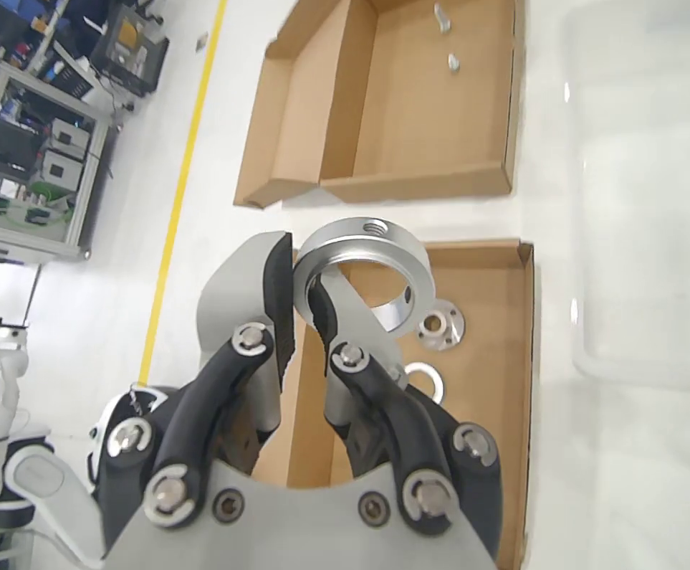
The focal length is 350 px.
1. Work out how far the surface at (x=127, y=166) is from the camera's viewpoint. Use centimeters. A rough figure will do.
Its depth is about 237 centimeters.
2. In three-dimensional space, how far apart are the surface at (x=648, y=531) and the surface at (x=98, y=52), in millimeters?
I'd say 3328 millimeters.
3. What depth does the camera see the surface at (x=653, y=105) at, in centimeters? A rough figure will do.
About 33 centimeters from the camera.
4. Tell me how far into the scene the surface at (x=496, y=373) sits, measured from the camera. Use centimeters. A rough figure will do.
Depth: 36 centimeters.
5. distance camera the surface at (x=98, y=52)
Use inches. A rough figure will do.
The surface at (x=98, y=52) sits about 84 inches away.
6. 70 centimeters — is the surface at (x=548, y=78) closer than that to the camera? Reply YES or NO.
YES.
